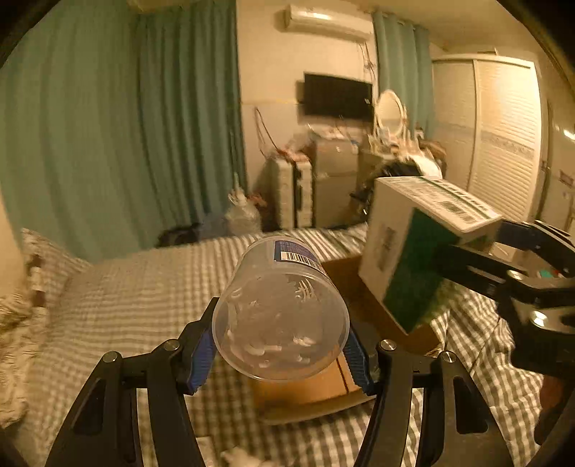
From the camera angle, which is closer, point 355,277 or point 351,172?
point 355,277

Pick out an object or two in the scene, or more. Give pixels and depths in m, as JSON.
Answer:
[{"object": "carton", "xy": [306, 395], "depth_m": 0.237}]

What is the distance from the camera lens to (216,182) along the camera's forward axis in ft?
6.660

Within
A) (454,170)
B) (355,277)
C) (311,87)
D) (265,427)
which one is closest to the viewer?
(265,427)

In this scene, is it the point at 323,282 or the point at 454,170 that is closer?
the point at 323,282

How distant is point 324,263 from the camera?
12.64 inches

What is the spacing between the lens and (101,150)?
2.968 feet

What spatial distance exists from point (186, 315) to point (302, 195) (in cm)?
151.6

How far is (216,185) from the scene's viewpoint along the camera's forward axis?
204.1cm

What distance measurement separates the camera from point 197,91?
5.007ft

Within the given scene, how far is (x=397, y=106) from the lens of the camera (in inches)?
68.91

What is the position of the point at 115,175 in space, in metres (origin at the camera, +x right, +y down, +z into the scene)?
(-1.057, -0.457, 1.103)

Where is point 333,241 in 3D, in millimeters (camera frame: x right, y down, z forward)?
(141, -12, 559)

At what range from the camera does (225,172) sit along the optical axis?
1.999m

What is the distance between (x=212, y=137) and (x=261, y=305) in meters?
2.104

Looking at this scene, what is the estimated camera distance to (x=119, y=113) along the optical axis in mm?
1074

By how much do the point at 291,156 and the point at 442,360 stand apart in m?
1.766

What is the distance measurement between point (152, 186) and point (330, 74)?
1991mm
